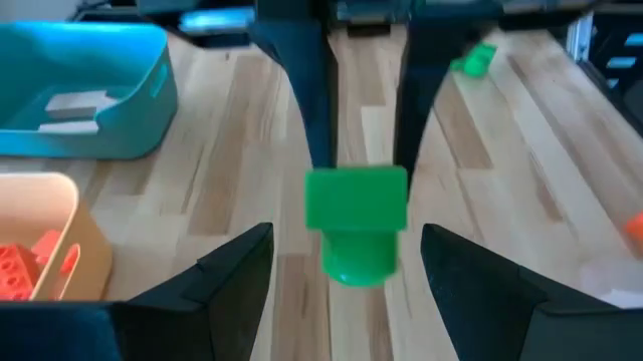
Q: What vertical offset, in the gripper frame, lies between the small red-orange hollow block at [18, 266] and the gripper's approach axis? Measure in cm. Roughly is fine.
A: Down: 9 centimeters
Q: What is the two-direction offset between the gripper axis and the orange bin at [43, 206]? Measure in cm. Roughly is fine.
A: Left: 23 centimeters, down: 5 centimeters
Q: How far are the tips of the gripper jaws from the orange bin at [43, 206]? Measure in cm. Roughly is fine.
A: 27 centimeters
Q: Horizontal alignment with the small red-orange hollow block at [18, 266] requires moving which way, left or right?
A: Left
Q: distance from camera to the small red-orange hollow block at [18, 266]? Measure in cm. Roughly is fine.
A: 24 centimeters
